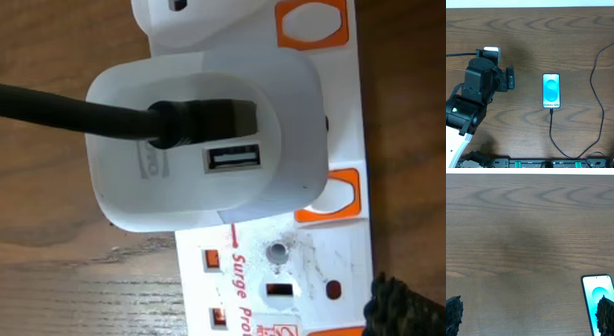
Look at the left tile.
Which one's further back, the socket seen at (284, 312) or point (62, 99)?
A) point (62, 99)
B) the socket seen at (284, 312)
B
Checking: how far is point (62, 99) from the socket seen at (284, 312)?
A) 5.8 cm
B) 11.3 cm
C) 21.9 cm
B
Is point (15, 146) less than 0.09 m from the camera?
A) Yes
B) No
B
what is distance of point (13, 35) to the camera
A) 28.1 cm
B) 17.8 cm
B
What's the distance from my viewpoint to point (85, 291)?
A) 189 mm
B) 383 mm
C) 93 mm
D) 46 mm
A
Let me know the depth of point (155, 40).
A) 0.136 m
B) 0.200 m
A
